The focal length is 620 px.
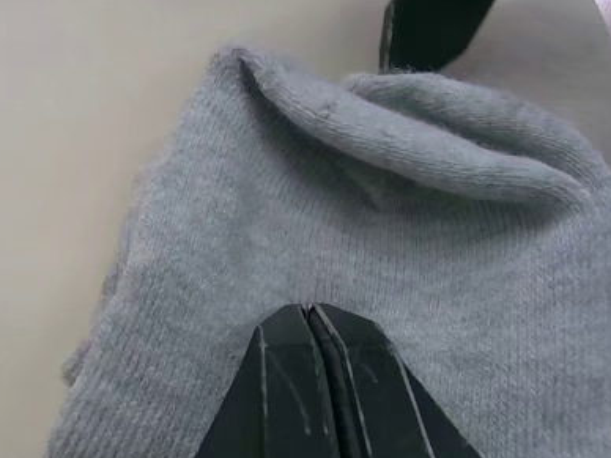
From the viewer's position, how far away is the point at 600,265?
111 millimetres

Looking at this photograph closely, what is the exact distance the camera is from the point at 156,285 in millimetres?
92

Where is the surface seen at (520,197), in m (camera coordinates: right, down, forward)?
(0.040, -0.006, 0.120)

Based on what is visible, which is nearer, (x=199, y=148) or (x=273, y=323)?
(x=273, y=323)

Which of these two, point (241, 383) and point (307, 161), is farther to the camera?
point (307, 161)

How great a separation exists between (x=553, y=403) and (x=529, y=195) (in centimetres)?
4.3

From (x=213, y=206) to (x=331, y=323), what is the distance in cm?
4.1

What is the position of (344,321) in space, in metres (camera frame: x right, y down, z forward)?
(0.005, 0.012, 0.080)

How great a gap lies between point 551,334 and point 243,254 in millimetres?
52

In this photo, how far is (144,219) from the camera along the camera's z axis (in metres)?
0.10

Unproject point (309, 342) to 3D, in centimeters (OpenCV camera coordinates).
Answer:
(0.0, 1.4, 7.5)

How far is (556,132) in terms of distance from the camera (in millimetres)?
133

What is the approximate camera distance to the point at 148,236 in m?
0.10

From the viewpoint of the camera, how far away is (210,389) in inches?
3.32

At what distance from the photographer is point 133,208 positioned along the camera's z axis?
0.374 ft

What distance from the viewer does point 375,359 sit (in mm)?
73

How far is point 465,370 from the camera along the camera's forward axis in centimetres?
9.7

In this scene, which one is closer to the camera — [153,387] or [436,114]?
[153,387]

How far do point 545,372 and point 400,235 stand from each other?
3.8 centimetres

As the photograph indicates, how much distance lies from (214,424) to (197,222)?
0.148 ft

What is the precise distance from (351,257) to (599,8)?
0.685 ft
